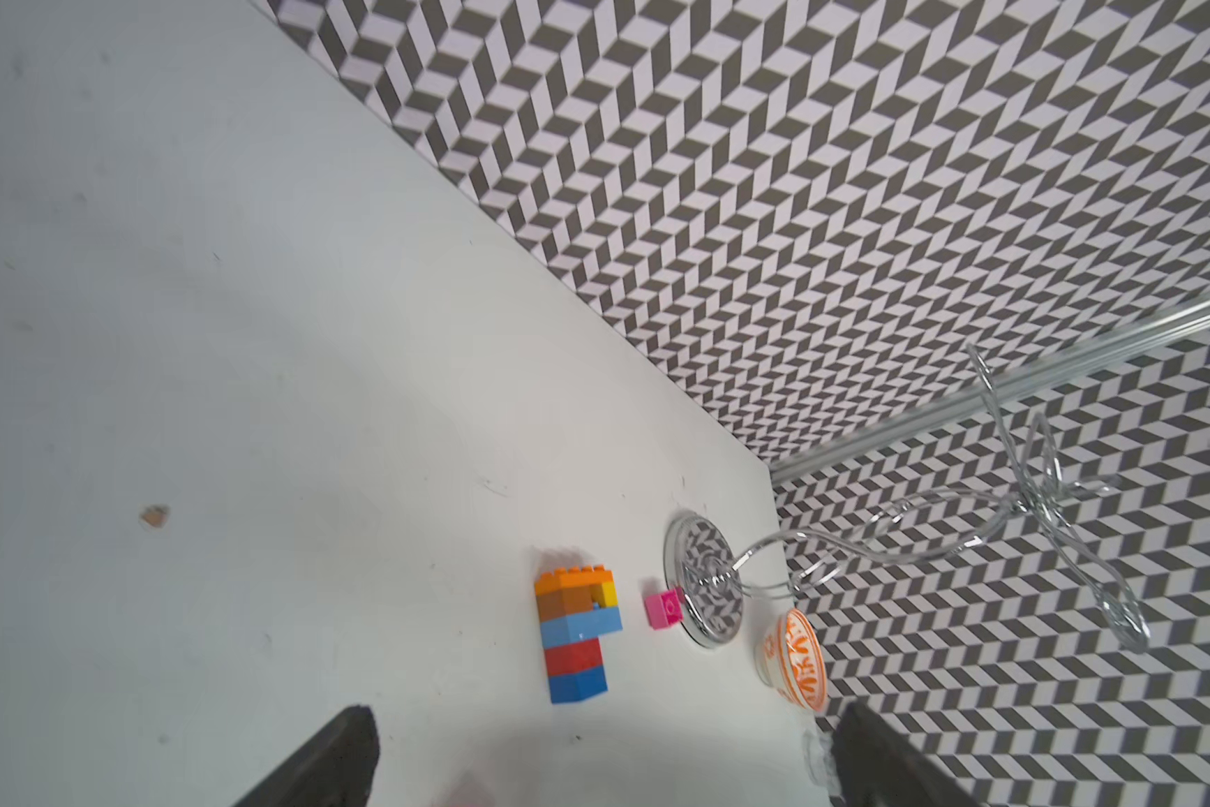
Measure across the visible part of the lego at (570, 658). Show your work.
True size ≈ 4.3 cm
Opposite edges: (545, 664), (600, 652)
Size in pixels = √((600 - 545)² + (664 - 652)²) = 56 px
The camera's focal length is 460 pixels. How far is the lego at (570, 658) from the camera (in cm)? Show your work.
Distance from the camera = focal length · true size / size in pixels = 460 · 4.3 / 56 = 35.3 cm
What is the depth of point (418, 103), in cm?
43.1
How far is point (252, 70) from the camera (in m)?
0.35
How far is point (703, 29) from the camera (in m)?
0.39
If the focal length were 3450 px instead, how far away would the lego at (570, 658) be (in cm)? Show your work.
Distance from the camera = focal length · true size / size in pixels = 3450 · 4.3 / 56 = 264.9 cm
